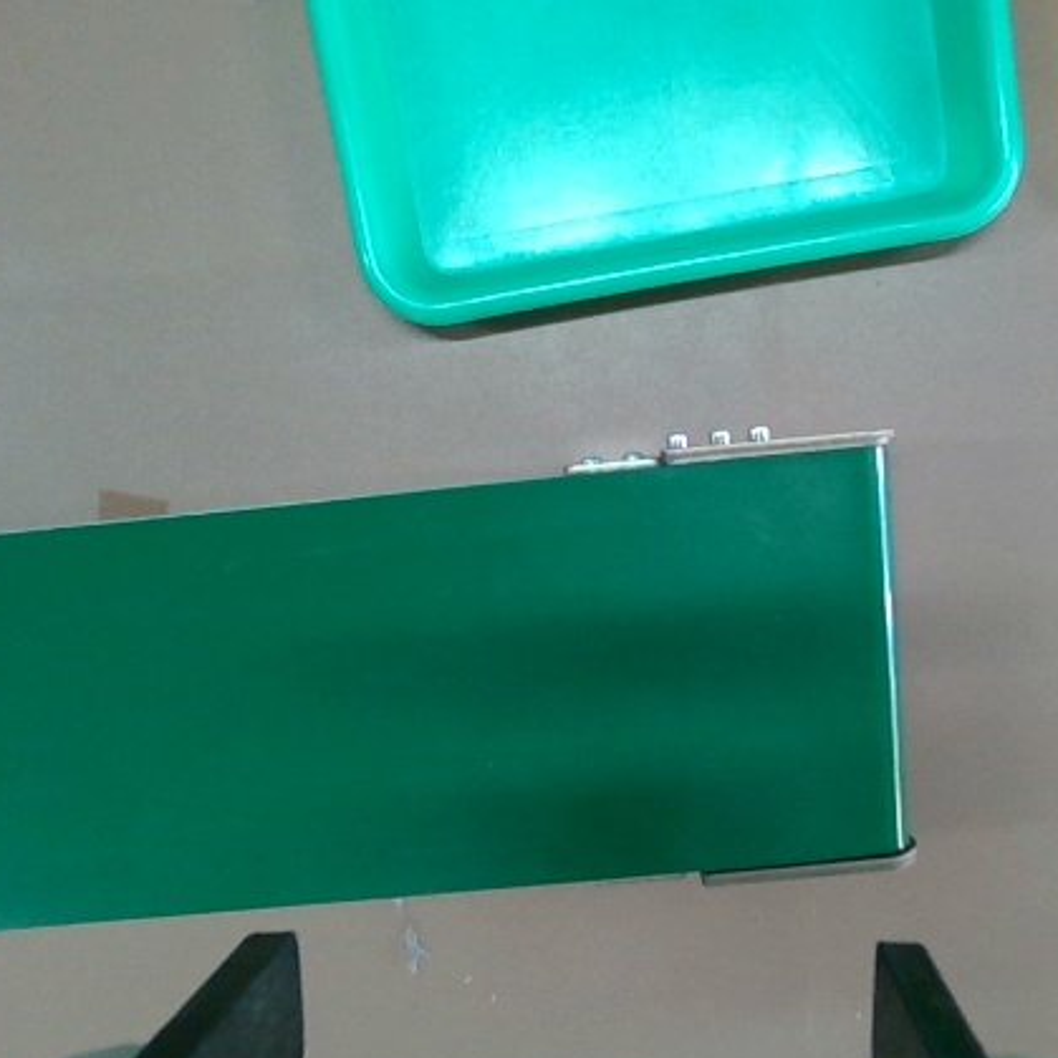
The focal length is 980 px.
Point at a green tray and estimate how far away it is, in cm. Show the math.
Location: (544, 152)
Endpoints: (342, 161), (1018, 161)
Apparent size = 1018 - 342 = 676 px
Real size ~ 25.3 cm
Depth = focal length * real size / apparent size = 980 * 25.3 / 676 = 36.7 cm
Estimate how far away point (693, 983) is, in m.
0.45
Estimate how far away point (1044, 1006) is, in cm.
44.8
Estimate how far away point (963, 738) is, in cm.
42.5
